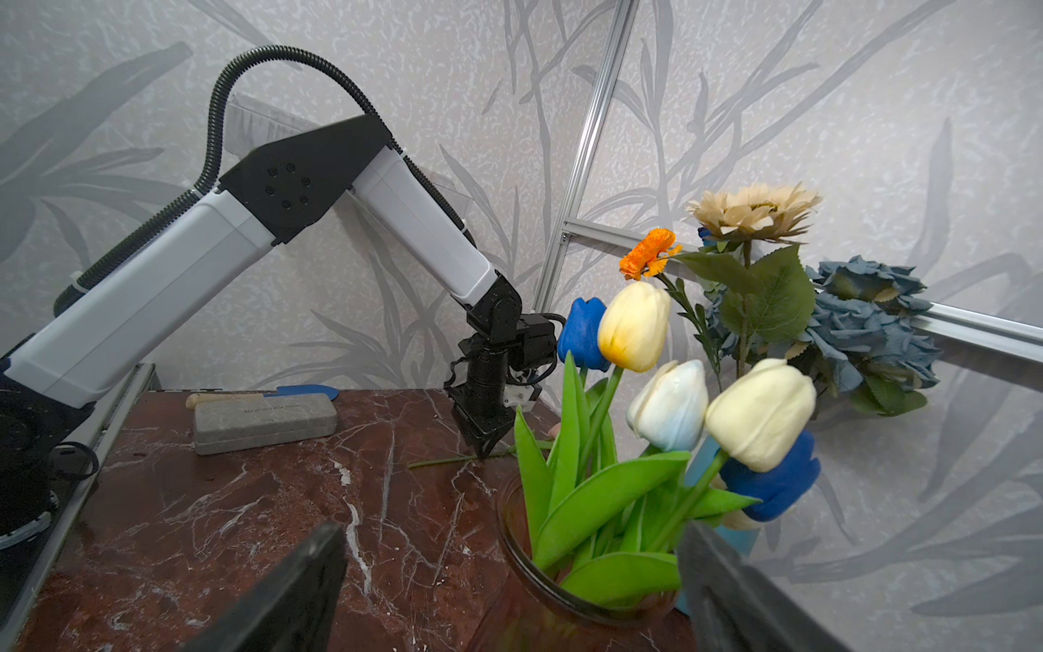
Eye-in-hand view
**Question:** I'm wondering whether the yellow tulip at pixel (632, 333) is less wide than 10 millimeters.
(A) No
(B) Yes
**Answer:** (A) No

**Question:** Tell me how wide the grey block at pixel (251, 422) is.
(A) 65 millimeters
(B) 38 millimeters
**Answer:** (A) 65 millimeters

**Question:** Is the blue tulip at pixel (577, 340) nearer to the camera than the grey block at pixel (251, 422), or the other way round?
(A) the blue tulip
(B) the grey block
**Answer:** (A) the blue tulip

